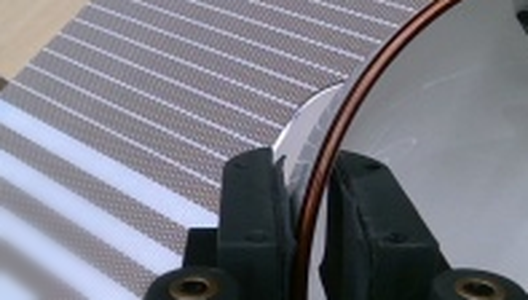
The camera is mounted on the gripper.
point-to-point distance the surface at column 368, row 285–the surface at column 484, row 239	8.7 centimeters.
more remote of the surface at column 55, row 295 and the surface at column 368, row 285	The surface at column 55, row 295.
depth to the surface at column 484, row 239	14.8 centimeters.
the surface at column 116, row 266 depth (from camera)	23.8 centimeters.
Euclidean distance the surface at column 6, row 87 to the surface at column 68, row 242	11.0 centimeters.
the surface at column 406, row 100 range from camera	12.5 centimeters.
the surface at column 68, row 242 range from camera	24.8 centimeters.
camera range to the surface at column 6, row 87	30.9 centimeters.
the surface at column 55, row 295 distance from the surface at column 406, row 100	17.5 centimeters.
